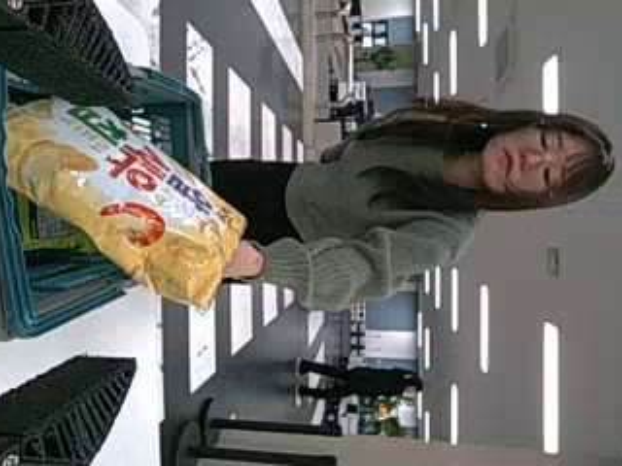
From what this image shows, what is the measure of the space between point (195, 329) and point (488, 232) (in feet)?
15.859

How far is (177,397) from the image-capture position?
2.377 meters

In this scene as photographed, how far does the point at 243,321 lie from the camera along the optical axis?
358.5cm

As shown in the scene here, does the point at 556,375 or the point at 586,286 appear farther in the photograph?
the point at 556,375

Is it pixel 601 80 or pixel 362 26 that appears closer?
pixel 601 80

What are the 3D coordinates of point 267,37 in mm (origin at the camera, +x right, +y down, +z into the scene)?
(-456, -2025, 4324)

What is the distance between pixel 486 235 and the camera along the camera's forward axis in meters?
6.200

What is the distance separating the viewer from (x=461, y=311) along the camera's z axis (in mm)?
7898

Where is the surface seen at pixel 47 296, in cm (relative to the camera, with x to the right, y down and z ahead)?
(-19.2, 4.6, 29.8)

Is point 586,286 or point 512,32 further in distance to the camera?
point 512,32

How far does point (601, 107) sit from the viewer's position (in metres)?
3.080

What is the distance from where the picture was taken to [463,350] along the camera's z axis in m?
7.735

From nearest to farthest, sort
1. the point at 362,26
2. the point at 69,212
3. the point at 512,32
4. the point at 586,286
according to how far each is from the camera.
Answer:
the point at 69,212 < the point at 586,286 < the point at 512,32 < the point at 362,26

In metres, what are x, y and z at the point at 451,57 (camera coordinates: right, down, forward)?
(2.770, -3.477, 8.366)

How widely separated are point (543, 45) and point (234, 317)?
387.8cm

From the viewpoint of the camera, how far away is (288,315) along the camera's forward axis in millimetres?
5380

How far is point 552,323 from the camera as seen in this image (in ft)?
12.743

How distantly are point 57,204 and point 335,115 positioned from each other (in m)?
7.507

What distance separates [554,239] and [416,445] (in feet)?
7.383

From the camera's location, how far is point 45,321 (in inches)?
9.95

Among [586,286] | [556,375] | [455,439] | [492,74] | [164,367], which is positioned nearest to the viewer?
[164,367]

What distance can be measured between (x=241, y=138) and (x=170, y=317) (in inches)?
69.61

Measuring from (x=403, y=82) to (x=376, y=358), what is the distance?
903.2 cm
